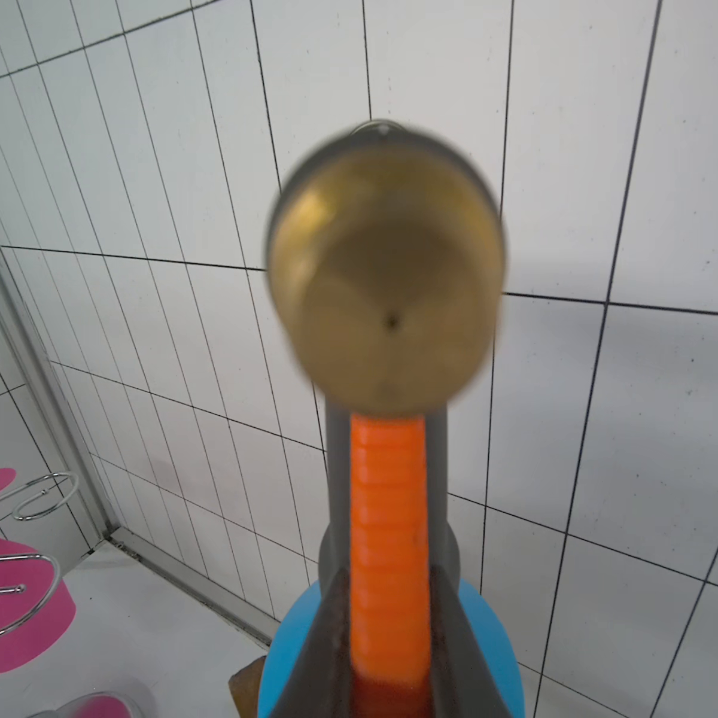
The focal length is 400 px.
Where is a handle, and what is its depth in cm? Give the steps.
Location: (396, 641)
Opposite edges: (351, 565), (428, 565)
Size in the image = 428 - 351 = 77 px
Real size ≈ 1.2 cm
Depth = focal length · real size / size in the image = 400 · 1.2 / 77 = 6.2 cm
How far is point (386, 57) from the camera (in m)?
0.23
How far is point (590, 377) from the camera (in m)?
0.23
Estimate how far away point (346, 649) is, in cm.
6.1
